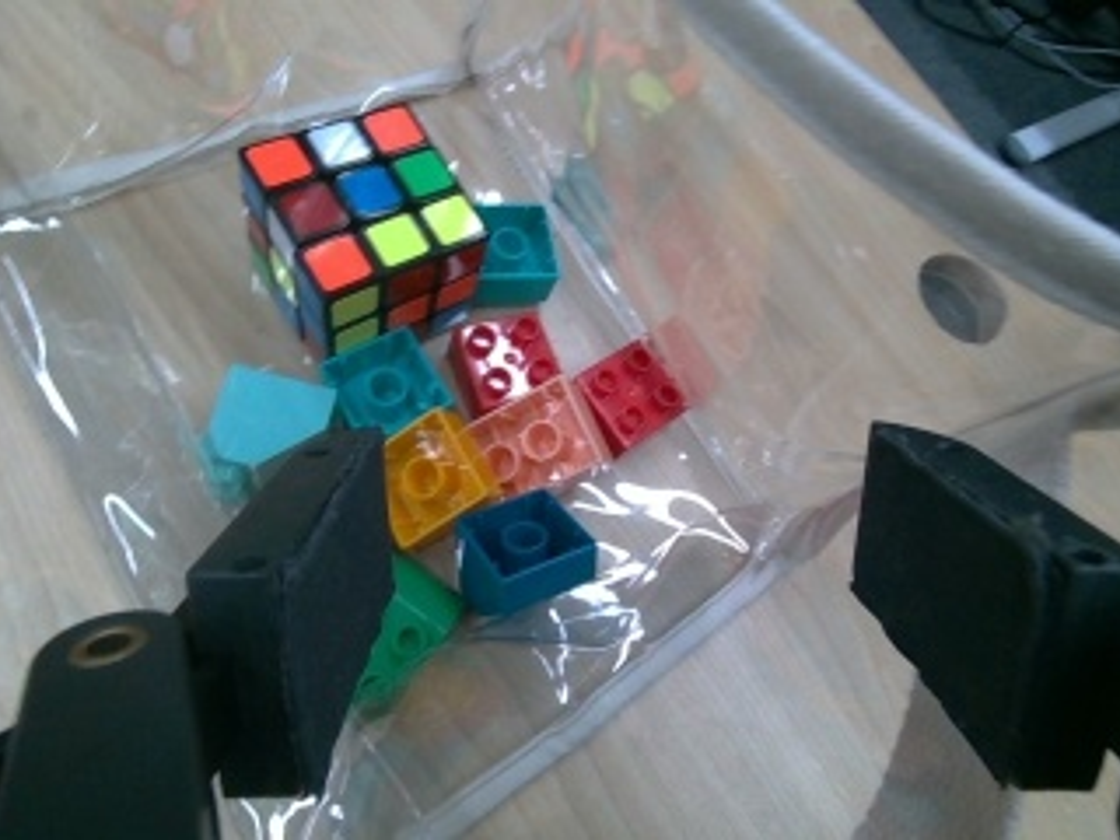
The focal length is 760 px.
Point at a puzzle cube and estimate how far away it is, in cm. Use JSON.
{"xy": [365, 218], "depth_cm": 22.2}
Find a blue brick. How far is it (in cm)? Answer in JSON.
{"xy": [383, 376], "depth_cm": 24.3}
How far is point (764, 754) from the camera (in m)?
0.255
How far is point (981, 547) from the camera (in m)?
0.075
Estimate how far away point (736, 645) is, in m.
0.266
